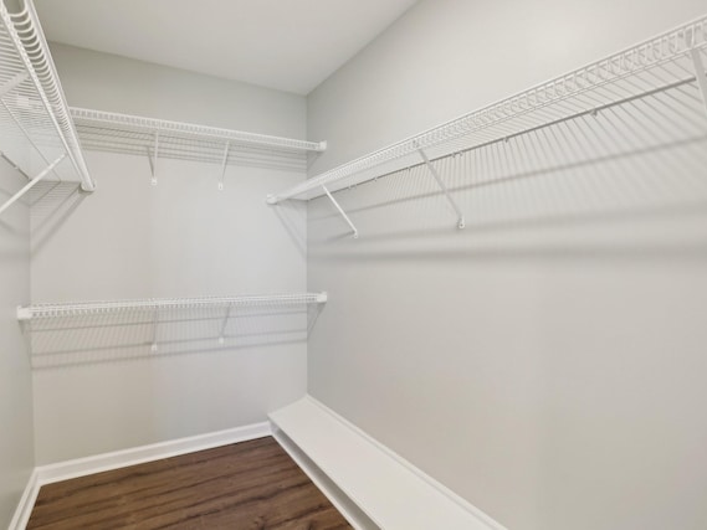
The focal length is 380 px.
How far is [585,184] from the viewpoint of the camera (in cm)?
117

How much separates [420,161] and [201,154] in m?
1.47

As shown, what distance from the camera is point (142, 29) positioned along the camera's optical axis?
6.36ft

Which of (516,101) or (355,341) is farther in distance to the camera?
(355,341)

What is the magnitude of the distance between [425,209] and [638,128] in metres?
0.83

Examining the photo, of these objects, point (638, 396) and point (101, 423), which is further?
point (101, 423)

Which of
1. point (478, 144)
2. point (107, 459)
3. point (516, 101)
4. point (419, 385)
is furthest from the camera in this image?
point (107, 459)

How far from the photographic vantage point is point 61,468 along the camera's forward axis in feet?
6.72

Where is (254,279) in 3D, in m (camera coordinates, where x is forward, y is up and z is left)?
(2.60, -0.10, 0.69)

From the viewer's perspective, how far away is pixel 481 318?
4.95 ft

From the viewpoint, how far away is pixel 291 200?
9.01ft

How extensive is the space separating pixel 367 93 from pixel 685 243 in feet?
5.43

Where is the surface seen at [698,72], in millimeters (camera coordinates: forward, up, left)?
(750, 364, -652)

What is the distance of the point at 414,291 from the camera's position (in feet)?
5.98

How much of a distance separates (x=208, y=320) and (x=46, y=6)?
1813 mm

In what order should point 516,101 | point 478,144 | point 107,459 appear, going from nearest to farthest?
1. point 516,101
2. point 478,144
3. point 107,459

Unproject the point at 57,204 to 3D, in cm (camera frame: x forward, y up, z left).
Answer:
(205, 34, 165)

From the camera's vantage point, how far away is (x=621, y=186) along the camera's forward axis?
1090 mm

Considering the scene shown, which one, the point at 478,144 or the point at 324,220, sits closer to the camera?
the point at 478,144

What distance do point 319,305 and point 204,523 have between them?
4.48ft

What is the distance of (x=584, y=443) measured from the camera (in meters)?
1.19

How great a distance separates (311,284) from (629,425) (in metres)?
1.99

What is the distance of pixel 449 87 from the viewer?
1.63 m
